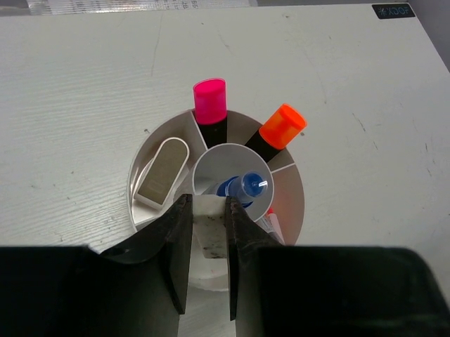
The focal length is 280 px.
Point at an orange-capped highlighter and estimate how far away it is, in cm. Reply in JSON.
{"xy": [286, 123], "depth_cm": 22.0}
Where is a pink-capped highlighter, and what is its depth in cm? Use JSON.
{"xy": [209, 91], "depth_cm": 20.6}
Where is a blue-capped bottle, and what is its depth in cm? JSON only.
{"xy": [247, 186], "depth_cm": 15.8}
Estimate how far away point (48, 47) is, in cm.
31.1
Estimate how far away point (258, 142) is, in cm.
24.2
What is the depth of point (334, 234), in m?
0.348
